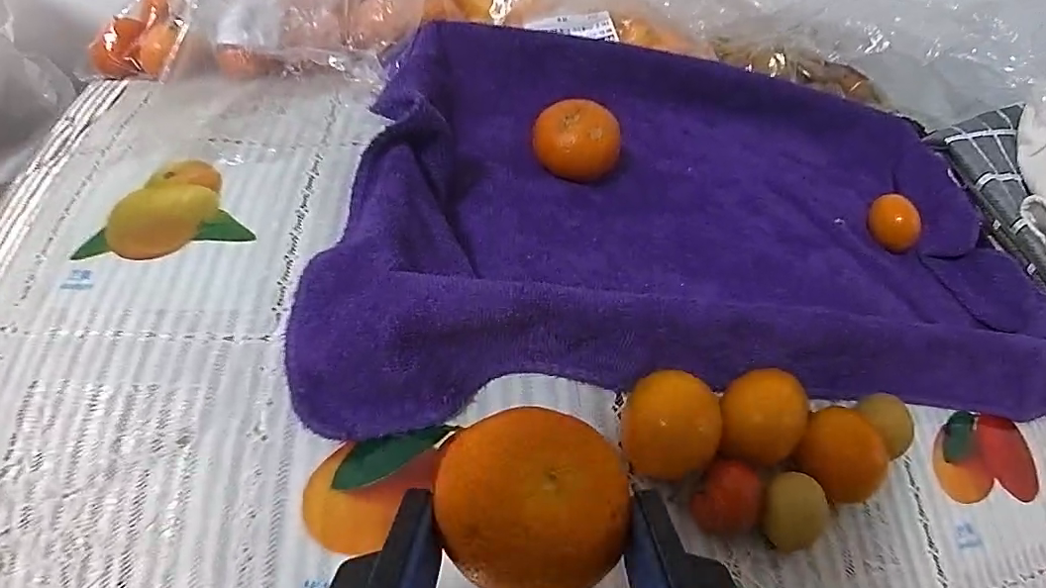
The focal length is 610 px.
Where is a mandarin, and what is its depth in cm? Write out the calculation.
Location: (578, 139)
Edges: (531, 140), (622, 140)
Size in the image = 622 − 531 = 91 px
True size ≈ 4.1 cm
Distance from the camera = focal length × true size / size in the image = 610 × 4.1 / 91 = 27.5 cm
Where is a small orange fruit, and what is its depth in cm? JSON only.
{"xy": [894, 224], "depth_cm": 28.4}
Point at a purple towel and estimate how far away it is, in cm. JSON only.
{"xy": [691, 261], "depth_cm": 25.8}
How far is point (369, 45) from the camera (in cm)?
29.5
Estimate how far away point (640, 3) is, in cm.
35.4
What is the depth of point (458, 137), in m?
0.28
